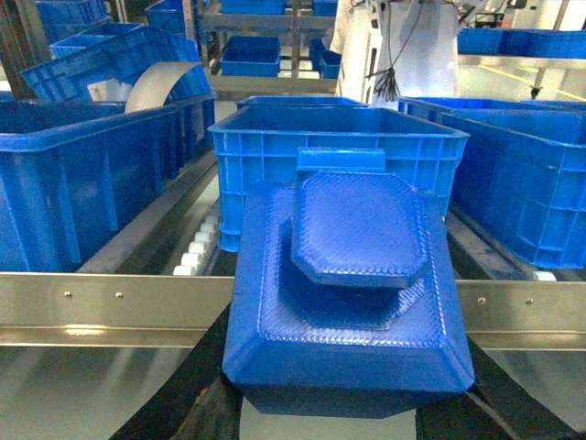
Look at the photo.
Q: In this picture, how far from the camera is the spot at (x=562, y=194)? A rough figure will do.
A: 44 cm
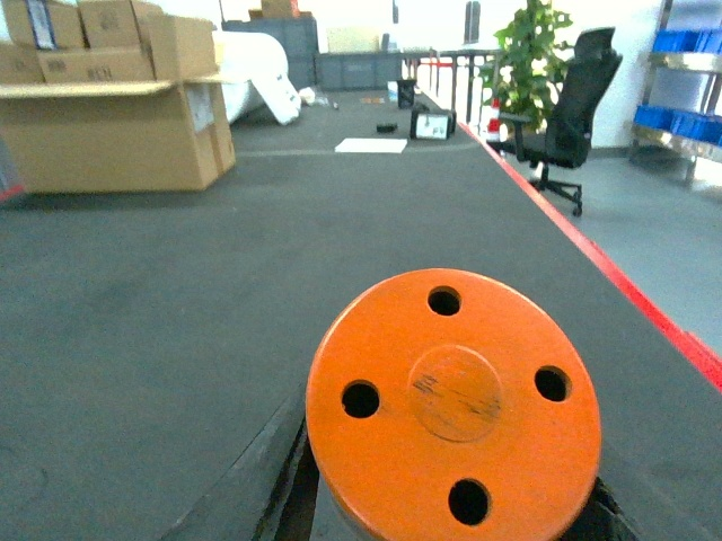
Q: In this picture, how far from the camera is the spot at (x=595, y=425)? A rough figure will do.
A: 7 cm
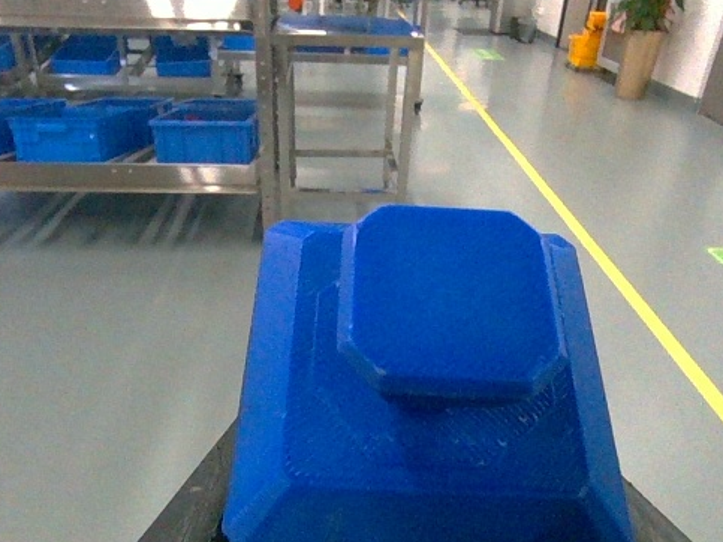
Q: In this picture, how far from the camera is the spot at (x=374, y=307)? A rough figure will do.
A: 6 cm
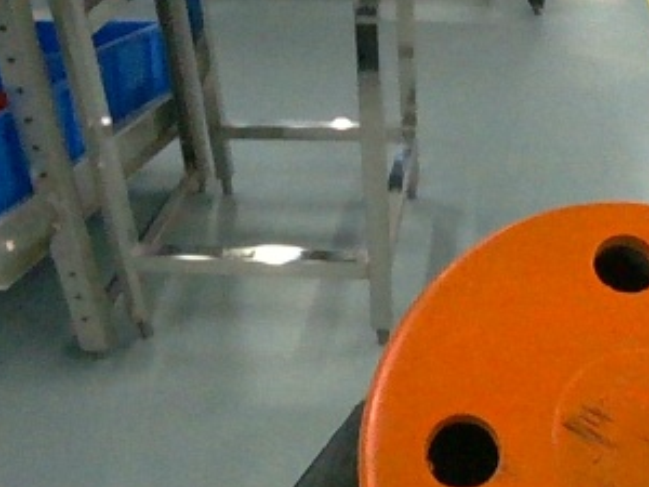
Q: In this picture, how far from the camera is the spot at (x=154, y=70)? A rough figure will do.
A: 217 cm
